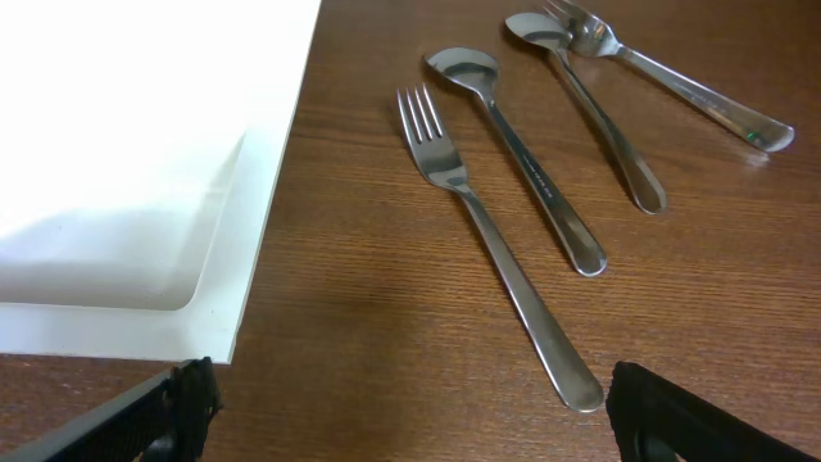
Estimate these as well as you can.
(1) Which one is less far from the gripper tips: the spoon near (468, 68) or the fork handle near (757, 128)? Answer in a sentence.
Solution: From the fingertips, the nearer of the spoon near (468, 68) and the fork handle near (757, 128) is the spoon.
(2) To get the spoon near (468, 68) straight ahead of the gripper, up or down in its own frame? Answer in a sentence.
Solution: To aim directly at the spoon near (468, 68), the end effector must shift, in its own frame, up.
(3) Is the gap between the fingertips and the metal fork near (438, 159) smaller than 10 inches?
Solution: yes
